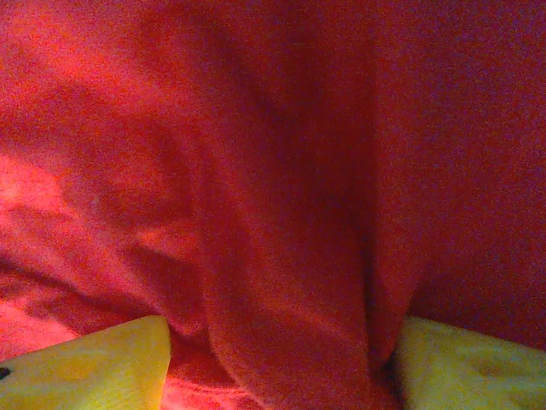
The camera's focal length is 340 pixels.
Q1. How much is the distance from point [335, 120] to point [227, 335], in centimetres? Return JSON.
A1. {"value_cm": 6.3}

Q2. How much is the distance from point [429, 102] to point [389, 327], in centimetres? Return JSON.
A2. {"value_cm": 5.4}

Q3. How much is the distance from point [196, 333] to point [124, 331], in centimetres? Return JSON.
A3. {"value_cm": 2.4}

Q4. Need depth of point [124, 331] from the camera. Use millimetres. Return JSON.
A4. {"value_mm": 80}

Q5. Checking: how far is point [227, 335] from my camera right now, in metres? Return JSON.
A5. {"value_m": 0.092}

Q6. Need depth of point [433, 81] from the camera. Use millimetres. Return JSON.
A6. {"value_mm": 67}

